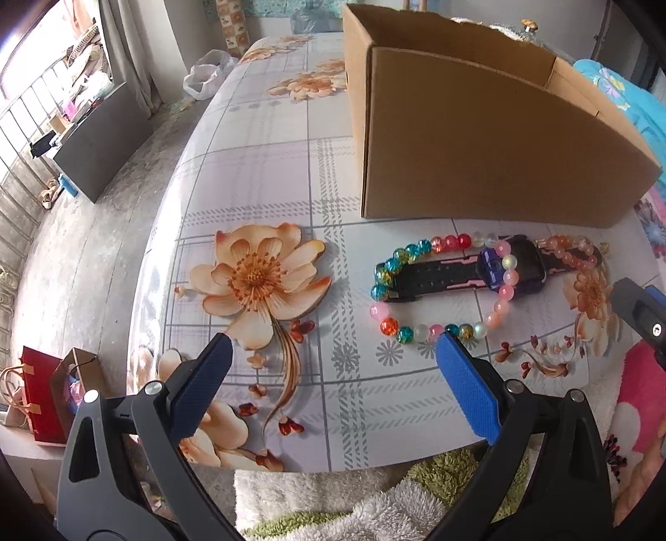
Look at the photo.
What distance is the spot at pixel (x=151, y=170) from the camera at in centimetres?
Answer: 92 cm
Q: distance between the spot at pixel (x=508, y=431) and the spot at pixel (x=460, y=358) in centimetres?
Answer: 4 cm
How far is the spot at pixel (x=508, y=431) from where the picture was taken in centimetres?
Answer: 5 cm
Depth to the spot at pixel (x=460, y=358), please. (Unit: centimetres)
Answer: 9 cm
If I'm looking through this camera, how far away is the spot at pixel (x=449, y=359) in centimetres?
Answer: 10 cm
